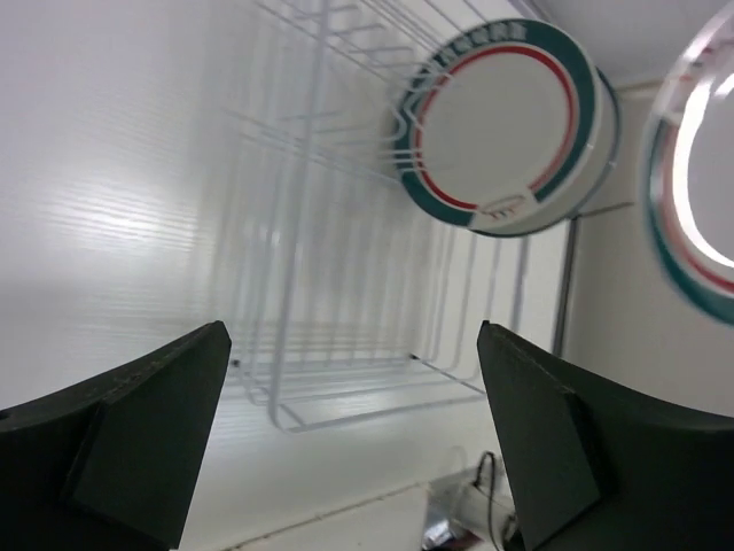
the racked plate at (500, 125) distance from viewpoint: 0.432 metres
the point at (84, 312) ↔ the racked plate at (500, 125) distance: 0.383 metres
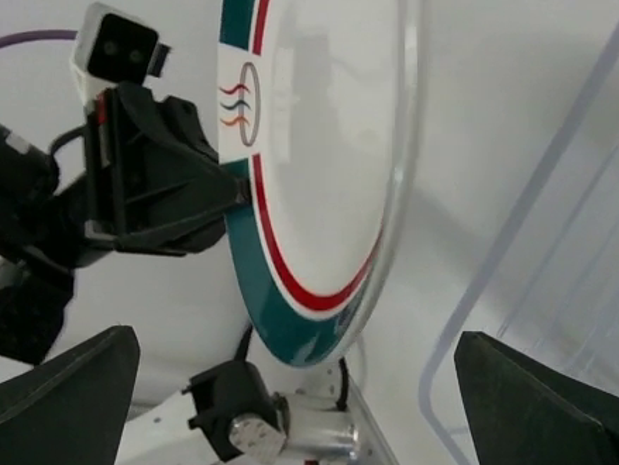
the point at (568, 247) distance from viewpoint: 0.394 metres
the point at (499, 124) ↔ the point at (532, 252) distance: 0.130 metres
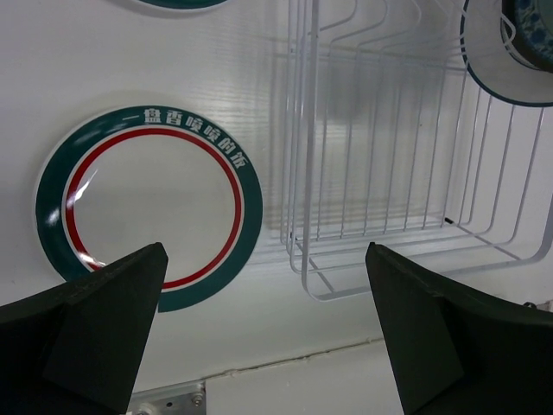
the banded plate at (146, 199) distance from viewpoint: 0.321 metres
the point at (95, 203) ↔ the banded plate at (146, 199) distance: 0.044 metres
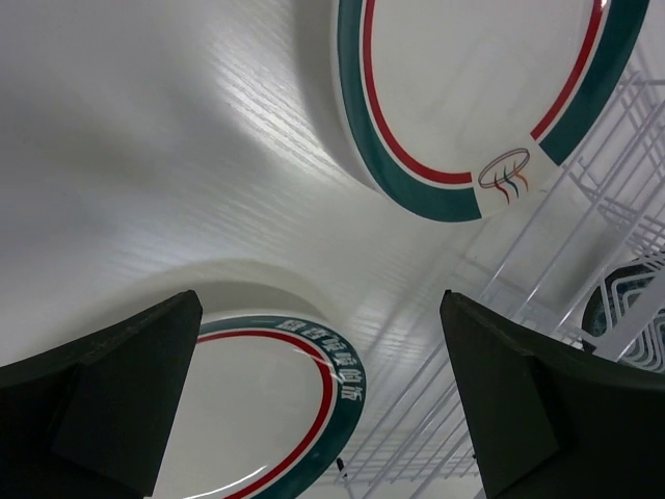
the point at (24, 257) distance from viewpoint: 0.161 metres
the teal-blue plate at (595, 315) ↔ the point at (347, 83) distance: 0.365 metres
